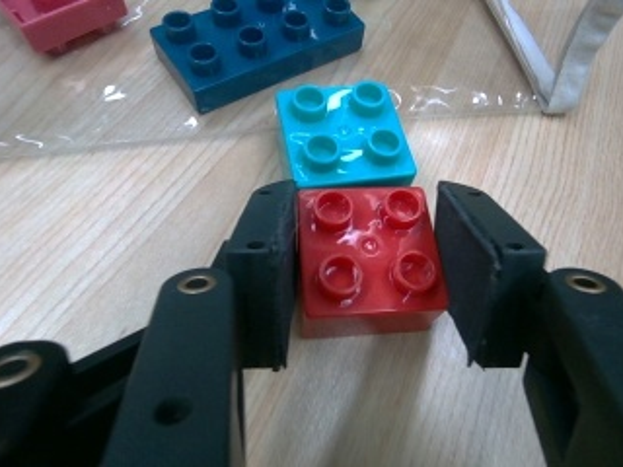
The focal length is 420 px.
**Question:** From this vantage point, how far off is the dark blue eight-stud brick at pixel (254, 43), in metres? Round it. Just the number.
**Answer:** 0.13

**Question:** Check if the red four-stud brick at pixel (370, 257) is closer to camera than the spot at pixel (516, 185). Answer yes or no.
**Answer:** Yes

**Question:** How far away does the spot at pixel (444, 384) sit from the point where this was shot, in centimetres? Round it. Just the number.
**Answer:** 10

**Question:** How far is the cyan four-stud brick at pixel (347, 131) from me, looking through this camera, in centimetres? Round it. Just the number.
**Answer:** 11

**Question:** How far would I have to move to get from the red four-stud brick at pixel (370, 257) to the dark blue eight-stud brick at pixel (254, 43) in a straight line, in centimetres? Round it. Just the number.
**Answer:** 8

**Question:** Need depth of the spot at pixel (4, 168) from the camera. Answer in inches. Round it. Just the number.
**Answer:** 5

